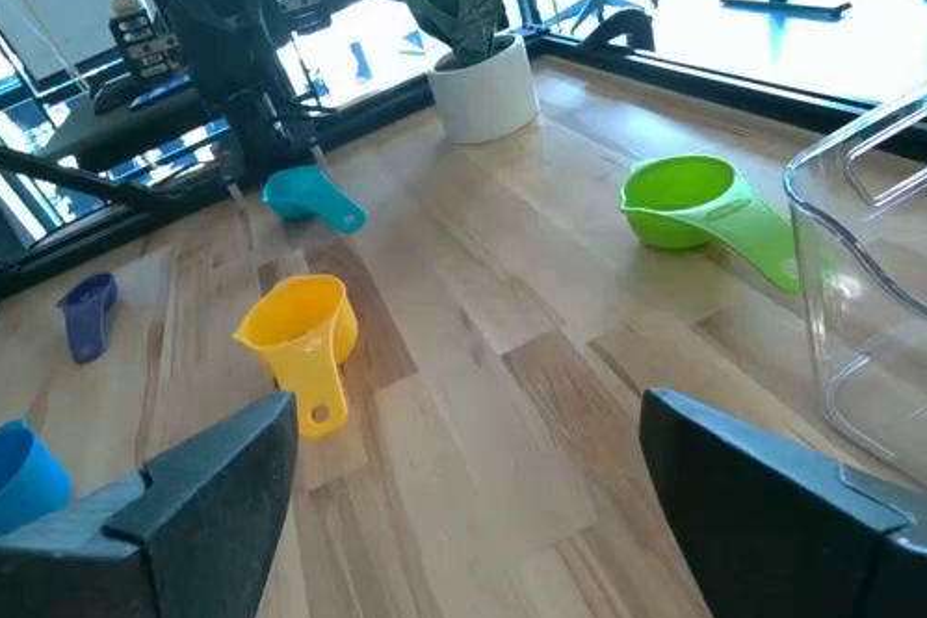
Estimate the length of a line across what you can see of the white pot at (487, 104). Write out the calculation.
True span ≈ 9.4 cm
Opposite edges: (437, 107), (530, 76)
Span in the image = √((530 - 437)² + (107 - 76)²) = 98 px
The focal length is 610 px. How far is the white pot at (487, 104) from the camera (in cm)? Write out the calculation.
Distance = focal length × true span / span in the image = 610 × 9.4 / 98 = 58.5 cm
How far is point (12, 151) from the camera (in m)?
0.641
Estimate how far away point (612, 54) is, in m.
0.630
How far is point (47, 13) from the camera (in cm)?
288.2
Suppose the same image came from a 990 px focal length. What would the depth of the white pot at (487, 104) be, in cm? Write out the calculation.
Distance = focal length × true span / span in the image = 990 × 9.4 / 98 = 95.0 cm
